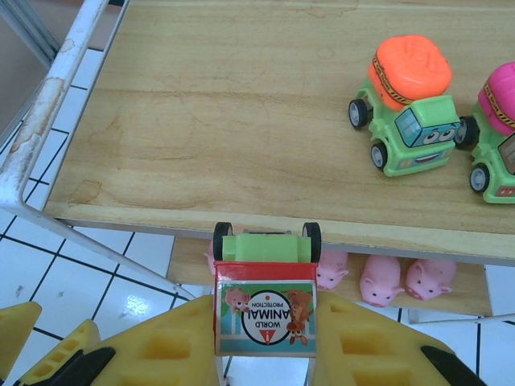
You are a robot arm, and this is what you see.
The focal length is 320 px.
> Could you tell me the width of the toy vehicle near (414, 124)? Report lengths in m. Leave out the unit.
0.043
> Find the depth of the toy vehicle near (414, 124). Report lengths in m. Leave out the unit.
0.118
